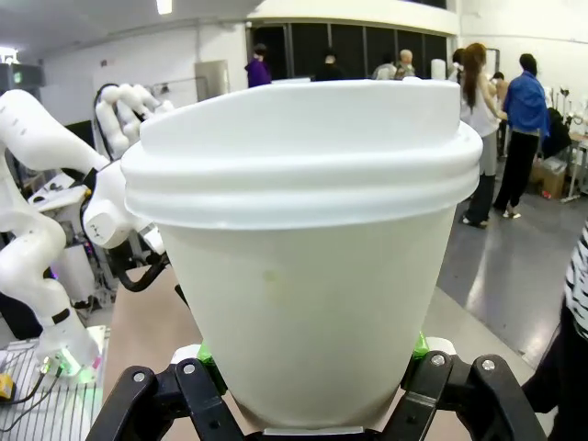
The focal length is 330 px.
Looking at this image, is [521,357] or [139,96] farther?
[139,96]

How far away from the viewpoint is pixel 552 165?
3405mm

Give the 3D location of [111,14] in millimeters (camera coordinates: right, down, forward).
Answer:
(-2637, -3087, 3595)

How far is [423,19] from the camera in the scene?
563.8cm

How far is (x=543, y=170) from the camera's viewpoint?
11.375 ft

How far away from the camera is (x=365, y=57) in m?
5.903

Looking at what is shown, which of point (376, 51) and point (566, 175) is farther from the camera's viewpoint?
point (376, 51)

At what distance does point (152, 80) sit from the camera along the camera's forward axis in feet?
17.395

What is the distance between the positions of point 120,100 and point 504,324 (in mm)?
2861

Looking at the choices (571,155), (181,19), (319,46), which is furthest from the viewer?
(319,46)

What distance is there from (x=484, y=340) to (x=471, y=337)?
0.082 meters

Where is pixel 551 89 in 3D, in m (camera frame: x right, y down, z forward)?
(3.890, -2.090, 3.641)

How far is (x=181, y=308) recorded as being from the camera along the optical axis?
773 millimetres

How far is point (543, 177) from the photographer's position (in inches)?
137.60

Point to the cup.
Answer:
(308, 249)

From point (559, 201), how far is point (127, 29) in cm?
721.5

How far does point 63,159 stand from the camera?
0.545 m

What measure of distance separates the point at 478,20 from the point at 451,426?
7.057 meters
